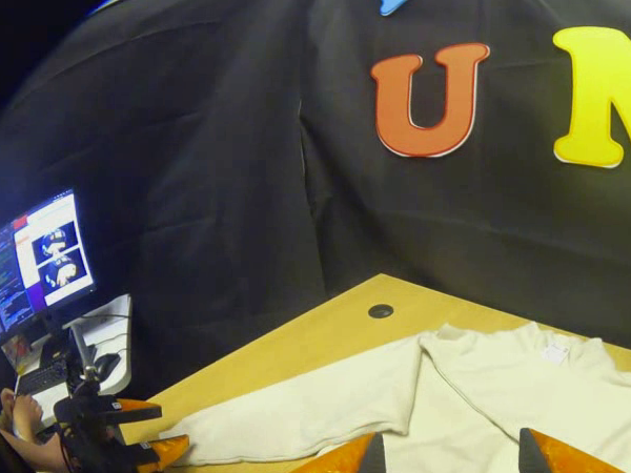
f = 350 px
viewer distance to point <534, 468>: 7.7 cm
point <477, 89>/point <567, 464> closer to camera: point <567, 464>
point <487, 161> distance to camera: 57.0 cm
